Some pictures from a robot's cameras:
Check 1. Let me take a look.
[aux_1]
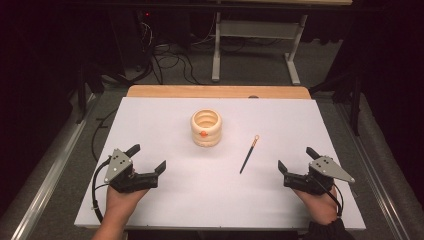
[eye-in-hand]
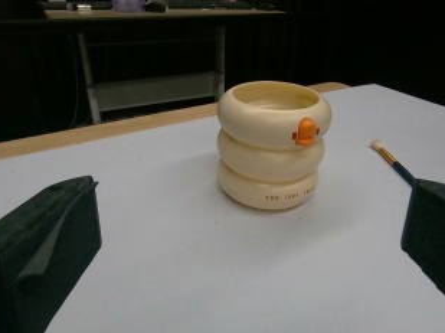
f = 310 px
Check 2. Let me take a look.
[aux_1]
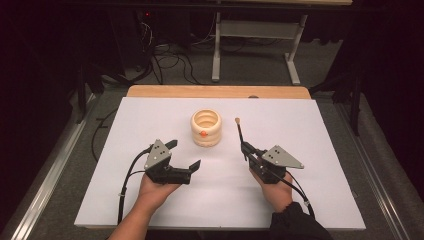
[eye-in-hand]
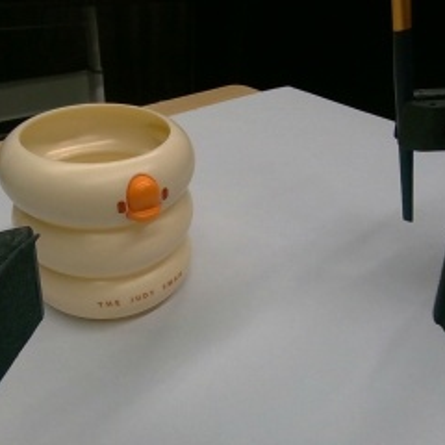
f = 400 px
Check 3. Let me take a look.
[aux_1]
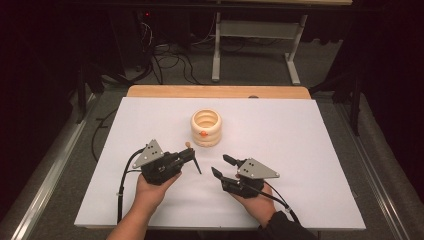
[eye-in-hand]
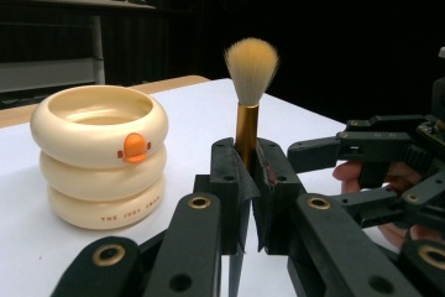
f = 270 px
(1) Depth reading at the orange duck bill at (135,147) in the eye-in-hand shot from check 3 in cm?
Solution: 19.0 cm
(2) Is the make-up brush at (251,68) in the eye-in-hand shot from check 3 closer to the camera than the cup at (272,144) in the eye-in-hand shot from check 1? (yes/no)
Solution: yes
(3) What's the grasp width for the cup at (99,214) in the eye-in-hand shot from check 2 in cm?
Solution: 9.5 cm
